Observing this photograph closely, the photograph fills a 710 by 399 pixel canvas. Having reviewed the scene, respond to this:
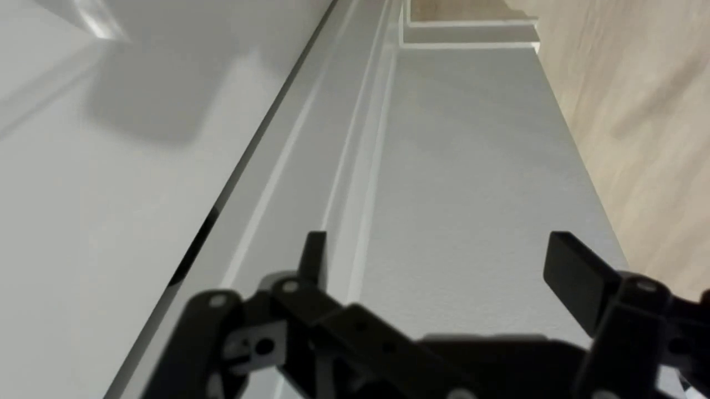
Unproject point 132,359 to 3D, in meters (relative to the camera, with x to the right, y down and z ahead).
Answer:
(-0.141, 0.100, 0.257)

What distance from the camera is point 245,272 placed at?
0.30m

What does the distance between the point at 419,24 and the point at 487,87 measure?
418mm

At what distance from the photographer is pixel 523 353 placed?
0.298 feet

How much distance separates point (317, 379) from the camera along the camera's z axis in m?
0.10

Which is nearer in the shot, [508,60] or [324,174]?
[324,174]

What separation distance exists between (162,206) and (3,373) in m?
0.13

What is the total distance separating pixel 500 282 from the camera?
549mm

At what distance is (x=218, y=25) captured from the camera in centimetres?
37.9

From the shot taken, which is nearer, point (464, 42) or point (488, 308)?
point (488, 308)

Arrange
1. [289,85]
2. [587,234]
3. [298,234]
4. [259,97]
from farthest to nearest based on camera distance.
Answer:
1. [587,234]
2. [289,85]
3. [259,97]
4. [298,234]

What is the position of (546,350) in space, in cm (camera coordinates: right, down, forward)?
(4.3, 3.4, 9.2)

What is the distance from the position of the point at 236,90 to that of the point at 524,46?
95.7 cm

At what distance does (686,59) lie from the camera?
122.1 cm

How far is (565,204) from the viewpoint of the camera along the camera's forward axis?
2.137 ft

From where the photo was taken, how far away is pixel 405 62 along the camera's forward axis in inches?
41.83

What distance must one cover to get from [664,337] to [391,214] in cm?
56.2

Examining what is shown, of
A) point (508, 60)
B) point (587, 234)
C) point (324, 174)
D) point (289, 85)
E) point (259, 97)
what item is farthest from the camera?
point (508, 60)

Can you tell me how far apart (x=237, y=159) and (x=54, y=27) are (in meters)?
0.18

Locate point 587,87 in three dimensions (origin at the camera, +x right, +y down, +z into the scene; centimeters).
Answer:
(75.0, -37.3, 133.0)

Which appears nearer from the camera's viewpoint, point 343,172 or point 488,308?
point 343,172

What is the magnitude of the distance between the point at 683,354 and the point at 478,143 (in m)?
0.70

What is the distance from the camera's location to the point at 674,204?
1623mm
